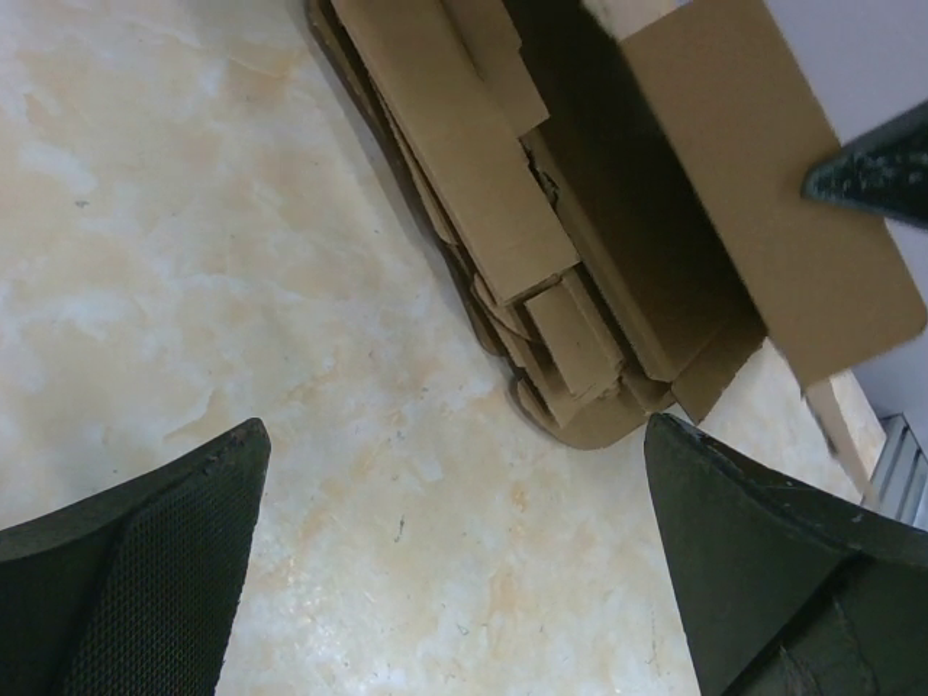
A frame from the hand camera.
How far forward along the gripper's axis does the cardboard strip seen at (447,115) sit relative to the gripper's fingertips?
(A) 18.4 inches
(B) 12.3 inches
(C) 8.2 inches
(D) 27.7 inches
(C) 8.2 inches
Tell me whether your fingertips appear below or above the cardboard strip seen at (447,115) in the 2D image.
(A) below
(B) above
(A) below
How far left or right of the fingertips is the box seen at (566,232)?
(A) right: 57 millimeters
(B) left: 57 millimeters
(A) right: 57 millimeters
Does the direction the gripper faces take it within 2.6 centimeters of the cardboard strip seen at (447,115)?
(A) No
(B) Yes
(A) No
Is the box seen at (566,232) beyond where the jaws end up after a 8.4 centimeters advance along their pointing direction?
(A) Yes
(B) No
(A) Yes
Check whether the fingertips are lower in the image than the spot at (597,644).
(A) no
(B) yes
(A) no
